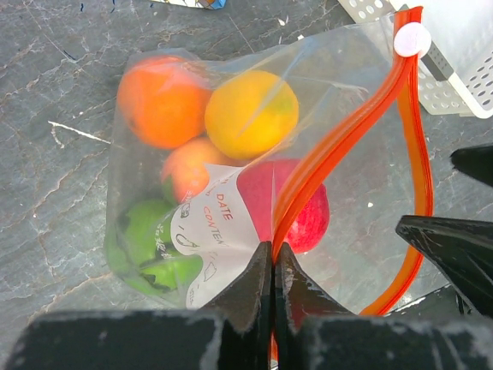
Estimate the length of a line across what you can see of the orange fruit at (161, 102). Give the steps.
True size ≈ 8.1 cm
Opposite edges: (127, 123), (202, 78)
Size in pixels = √((202 - 127)² + (123 - 78)²) = 87 px
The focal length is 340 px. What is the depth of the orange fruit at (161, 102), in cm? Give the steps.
Distance = focal length × true size / size in pixels = 340 × 8.1 / 87 = 31.7 cm
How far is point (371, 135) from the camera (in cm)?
39.0
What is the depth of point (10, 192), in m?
0.295
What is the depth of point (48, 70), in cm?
28.9
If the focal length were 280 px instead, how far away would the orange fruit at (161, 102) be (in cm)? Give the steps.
Distance = focal length × true size / size in pixels = 280 × 8.1 / 87 = 26.1 cm
